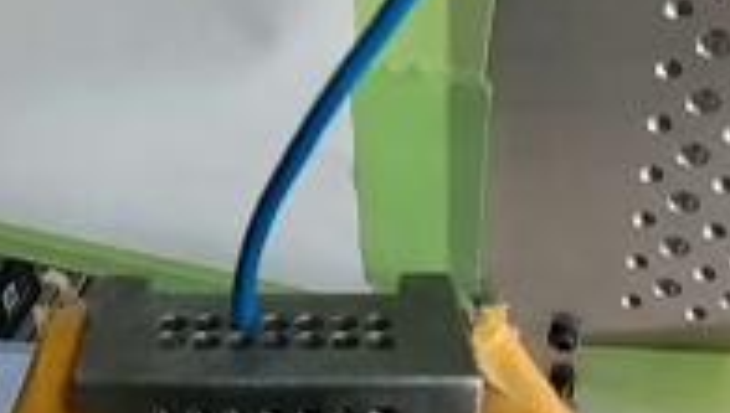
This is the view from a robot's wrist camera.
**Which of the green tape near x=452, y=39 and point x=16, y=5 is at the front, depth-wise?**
The green tape near x=452, y=39.

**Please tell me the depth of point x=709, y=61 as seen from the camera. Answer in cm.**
30.7 centimeters.

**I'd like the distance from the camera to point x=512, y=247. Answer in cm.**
38.2 centimeters.

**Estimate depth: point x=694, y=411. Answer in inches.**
15.8 inches.

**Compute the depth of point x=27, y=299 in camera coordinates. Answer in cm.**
99.2 centimeters.

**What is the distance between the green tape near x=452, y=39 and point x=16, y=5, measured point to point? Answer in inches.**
6.2 inches.

